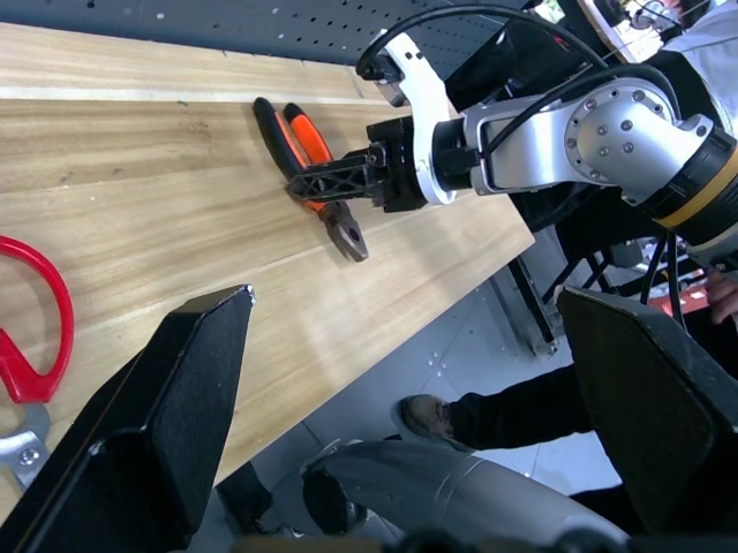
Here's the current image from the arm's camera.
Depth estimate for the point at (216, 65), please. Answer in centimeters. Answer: 37.3
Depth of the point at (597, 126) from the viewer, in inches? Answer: 10.3
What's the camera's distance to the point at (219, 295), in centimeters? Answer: 9.3
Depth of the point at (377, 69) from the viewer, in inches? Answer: 11.5
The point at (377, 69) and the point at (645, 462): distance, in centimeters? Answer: 27.5
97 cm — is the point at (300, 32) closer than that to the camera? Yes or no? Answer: yes
